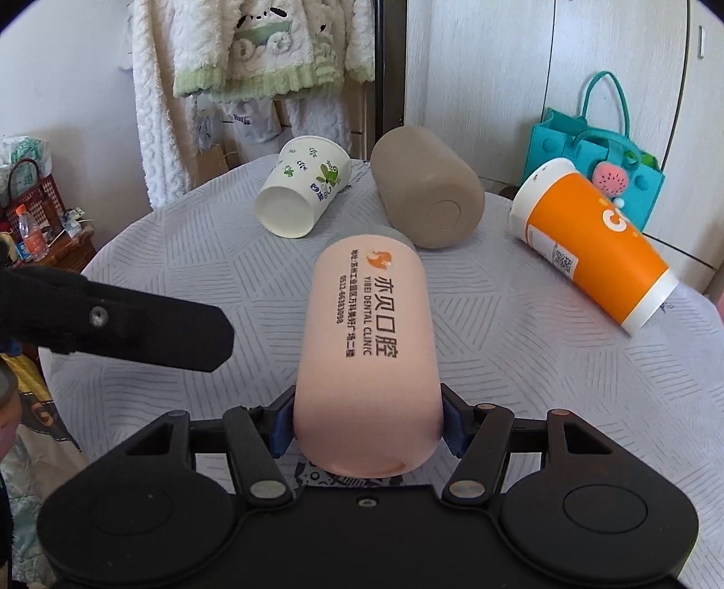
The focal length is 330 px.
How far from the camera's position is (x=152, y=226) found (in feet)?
0.877

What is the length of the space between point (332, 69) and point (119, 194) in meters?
1.029

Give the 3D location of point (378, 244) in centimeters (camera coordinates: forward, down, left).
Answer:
(14.8, -3.2, -0.6)

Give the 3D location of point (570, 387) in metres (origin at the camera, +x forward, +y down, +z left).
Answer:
(0.171, 0.043, -0.122)

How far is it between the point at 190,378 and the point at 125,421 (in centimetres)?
5.0

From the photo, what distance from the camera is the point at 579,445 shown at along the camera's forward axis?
0.071 m

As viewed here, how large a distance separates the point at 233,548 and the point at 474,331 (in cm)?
18.6

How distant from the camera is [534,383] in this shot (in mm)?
175

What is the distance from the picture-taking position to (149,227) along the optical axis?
26.5cm

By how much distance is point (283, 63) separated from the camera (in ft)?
1.639

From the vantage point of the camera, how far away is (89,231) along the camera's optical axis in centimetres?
70.2

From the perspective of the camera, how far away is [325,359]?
111 mm

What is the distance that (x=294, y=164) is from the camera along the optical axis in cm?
25.1

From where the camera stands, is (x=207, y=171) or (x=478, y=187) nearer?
(x=478, y=187)

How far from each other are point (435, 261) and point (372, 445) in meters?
0.177

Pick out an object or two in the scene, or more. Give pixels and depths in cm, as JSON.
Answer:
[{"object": "pink cup", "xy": [369, 354], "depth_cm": 10.9}]

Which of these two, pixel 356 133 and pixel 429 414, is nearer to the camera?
pixel 429 414

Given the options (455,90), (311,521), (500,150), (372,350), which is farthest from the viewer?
(500,150)
